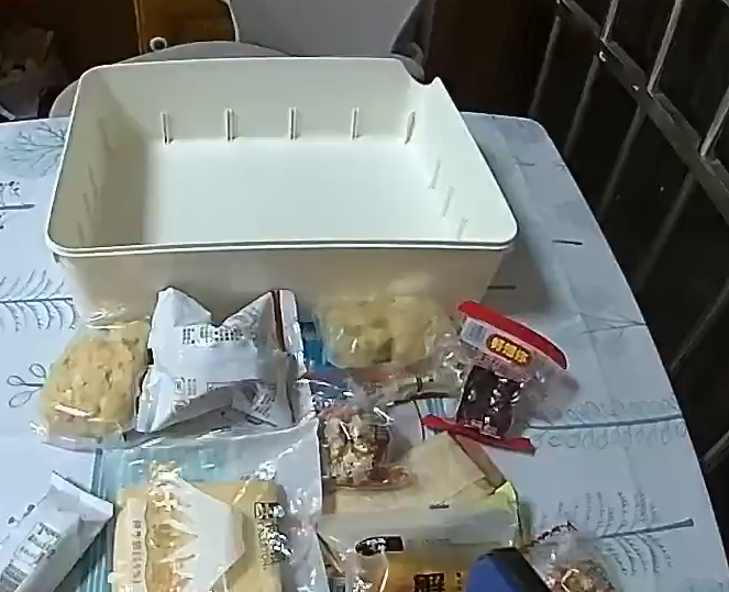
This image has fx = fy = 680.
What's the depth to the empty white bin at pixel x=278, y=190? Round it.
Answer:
about 59 centimeters
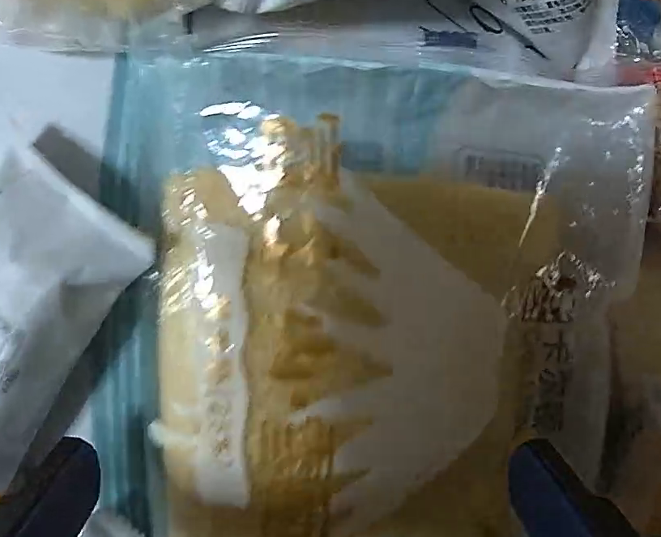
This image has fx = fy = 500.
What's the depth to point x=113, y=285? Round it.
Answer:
about 12 centimeters
